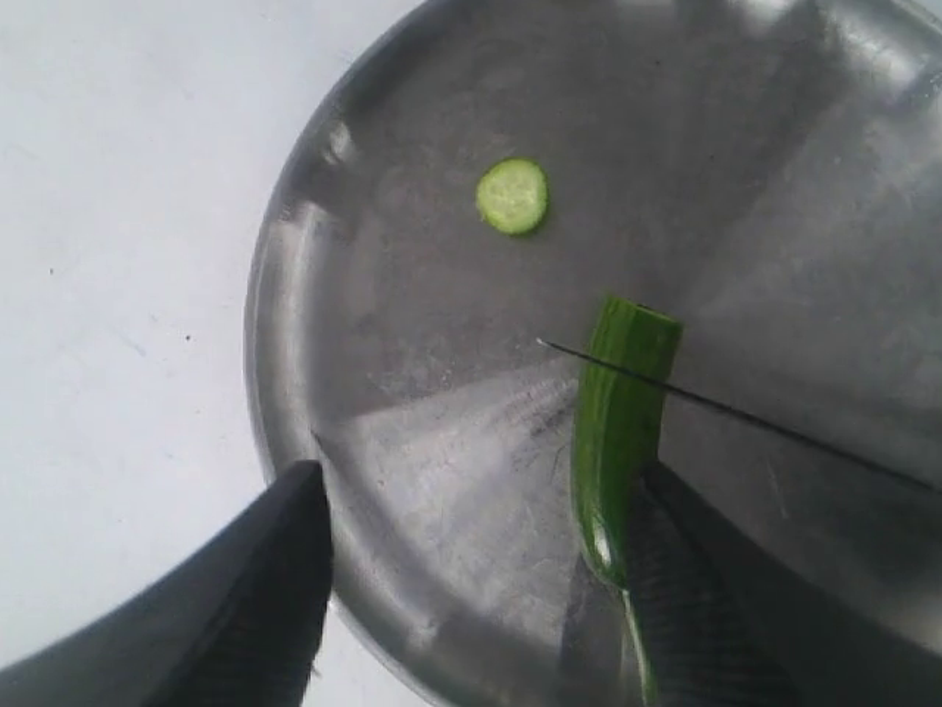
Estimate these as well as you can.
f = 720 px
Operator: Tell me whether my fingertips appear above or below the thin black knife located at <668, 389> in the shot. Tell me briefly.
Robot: The fingertips appear below the thin black knife located at <668, 389> in the shot.
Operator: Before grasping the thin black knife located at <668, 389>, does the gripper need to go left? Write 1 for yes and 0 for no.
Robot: 0
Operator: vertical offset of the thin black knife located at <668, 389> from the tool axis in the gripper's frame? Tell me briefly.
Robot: Shift 2.7 centimetres down.
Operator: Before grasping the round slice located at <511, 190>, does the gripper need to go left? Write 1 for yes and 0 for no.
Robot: 0
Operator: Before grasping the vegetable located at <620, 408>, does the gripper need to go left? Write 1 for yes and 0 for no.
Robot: 0
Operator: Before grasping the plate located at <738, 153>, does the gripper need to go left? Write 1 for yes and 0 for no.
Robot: 0
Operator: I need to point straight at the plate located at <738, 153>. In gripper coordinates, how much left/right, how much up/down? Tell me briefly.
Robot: Move 8.5 centimetres right and 4.0 centimetres up.
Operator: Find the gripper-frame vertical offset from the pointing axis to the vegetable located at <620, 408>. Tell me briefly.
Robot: The gripper should go 2.3 centimetres down.
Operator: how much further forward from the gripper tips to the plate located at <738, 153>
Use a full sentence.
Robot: The gripper's remaining advance to be level with the plate located at <738, 153> is 13.9 centimetres.
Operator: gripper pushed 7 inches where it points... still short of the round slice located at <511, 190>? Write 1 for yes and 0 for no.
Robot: 0
